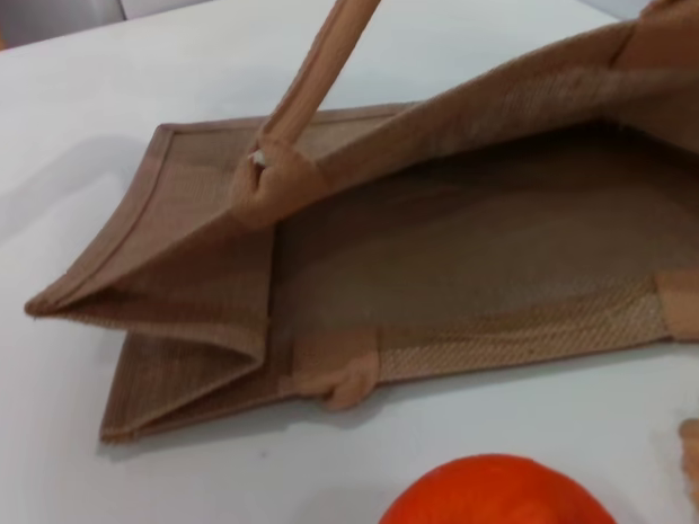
In camera coordinates, the point at (x=131, y=403) has a depth of 11.4 inches.
Looking at the point at (x=307, y=294) and the point at (x=79, y=179), the camera sits closer to the point at (x=307, y=294).
In this image, the depth of the point at (x=294, y=344) is roughly 11.8 inches.
Relative to the camera, the point at (x=370, y=105) sits at a depth of 20.2 inches.
Comparing the point at (x=563, y=283) and the point at (x=147, y=113), the smaller distance from the camera belongs to the point at (x=563, y=283).
Going straight from the point at (x=131, y=403) to the point at (x=294, y=344) covers 2.8 inches.
As the crow flies, the point at (x=307, y=294) to the point at (x=147, y=113) is 12.2 inches.
